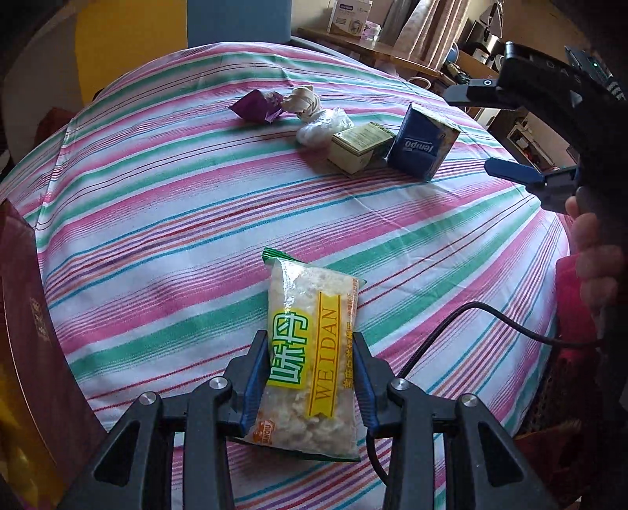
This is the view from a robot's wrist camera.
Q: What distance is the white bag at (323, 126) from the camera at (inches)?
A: 7.4 in
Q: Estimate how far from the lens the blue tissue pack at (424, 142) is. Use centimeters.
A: 18.6 cm
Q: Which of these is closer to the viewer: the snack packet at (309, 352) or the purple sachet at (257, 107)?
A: the snack packet
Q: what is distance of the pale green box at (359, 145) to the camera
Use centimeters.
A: 18.0 cm
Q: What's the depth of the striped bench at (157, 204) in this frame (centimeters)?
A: 15.3 cm
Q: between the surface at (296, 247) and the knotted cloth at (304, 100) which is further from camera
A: the knotted cloth at (304, 100)
